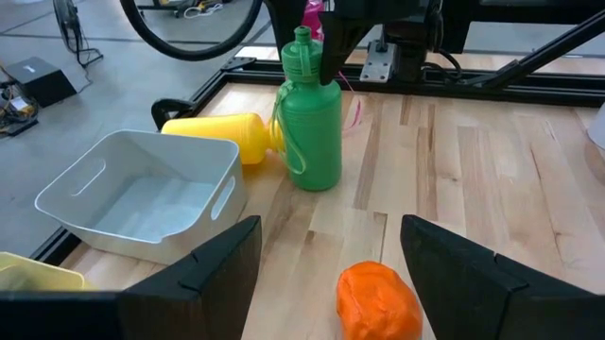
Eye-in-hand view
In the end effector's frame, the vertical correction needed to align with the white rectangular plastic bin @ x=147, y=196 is 118mm down.
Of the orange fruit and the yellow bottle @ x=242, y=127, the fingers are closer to the orange fruit.
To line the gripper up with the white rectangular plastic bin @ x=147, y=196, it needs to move 226mm to the left.
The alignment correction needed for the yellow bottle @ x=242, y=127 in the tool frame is 96mm to the left and 28mm down.
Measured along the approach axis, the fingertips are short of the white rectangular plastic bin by 283mm.
